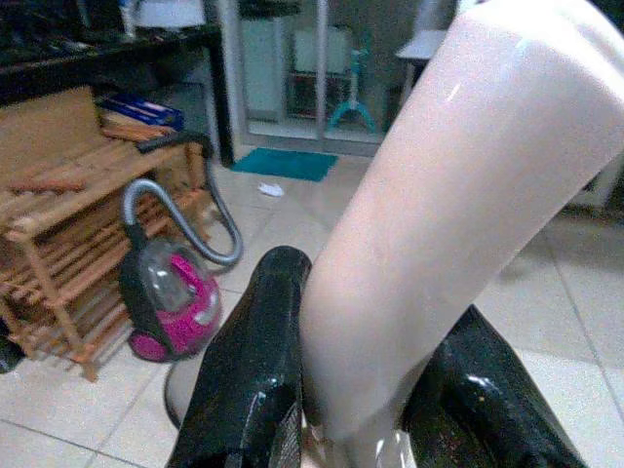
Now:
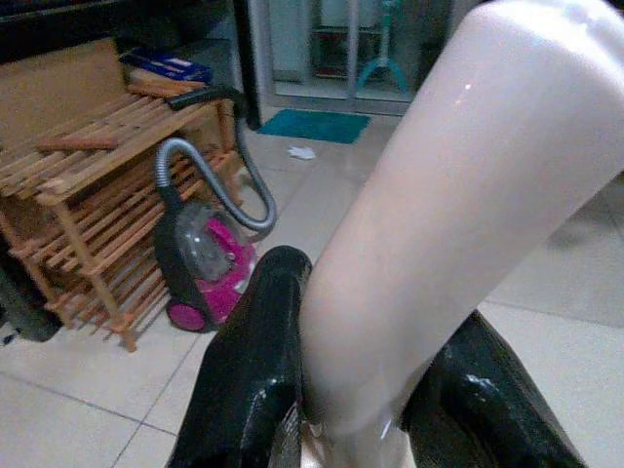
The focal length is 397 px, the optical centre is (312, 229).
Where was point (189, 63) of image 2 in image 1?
[163, 108]
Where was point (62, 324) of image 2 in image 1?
[24, 355]
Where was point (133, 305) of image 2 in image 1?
[95, 336]
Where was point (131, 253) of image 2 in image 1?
[96, 287]
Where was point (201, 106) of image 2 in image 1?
[170, 148]
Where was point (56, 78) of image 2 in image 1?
[33, 123]
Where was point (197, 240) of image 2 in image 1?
[160, 274]
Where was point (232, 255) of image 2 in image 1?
[194, 289]
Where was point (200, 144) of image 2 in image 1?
[171, 183]
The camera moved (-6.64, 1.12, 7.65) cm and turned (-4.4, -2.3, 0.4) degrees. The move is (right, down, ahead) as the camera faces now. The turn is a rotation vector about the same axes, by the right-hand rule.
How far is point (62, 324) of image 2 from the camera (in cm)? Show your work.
Same point in image 1: (24, 355)
Lens distortion: small
With the camera's turn undone = (24, 355) rotated by (4.4, 2.3, -0.4) degrees = (54, 321)
Shift in x = 54 - 62 = -8 px, too small to triangulate
Estimated depth ~ 97.6 cm
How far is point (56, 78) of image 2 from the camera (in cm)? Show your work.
Same point in image 1: (33, 123)
Lens distortion: small
With the camera's turn undone = (33, 123) rotated by (4.4, 2.3, -0.4) degrees = (49, 95)
Shift in y = 95 - 78 = 17 px
Pixels from centre = 95 - 229 = -134 px
Depth = (focal length * move down - pixels from centre * move ahead) / shift = (397 * 1.12 - (-134) * 7.65) / 17 = (444.64 - (-1025.1)) / 17 = 1469.74 / 17 = 86.5 cm
